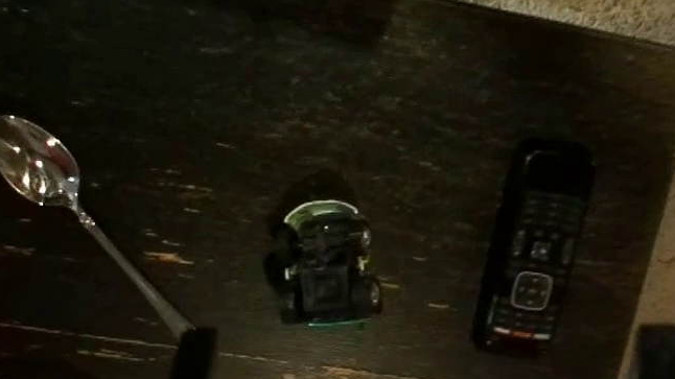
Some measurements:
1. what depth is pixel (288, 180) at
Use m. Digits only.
0.515
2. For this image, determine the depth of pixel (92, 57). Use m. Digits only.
0.487
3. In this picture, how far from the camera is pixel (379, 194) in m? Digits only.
0.526
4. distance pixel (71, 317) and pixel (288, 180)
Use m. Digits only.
0.175
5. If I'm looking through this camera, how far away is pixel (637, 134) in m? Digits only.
0.546
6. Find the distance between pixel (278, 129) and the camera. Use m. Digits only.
0.510
